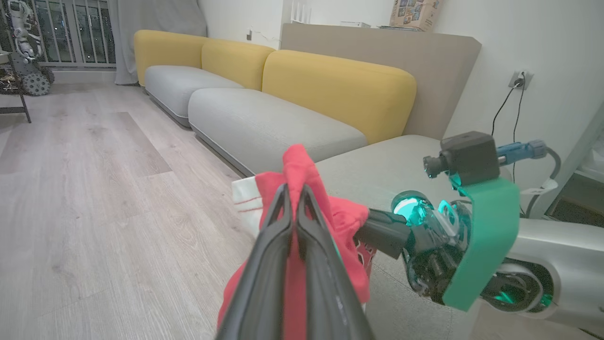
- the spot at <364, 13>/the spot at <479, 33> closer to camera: The spot at <479, 33>.
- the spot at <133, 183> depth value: 1.1m.
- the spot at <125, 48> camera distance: 2.6m.
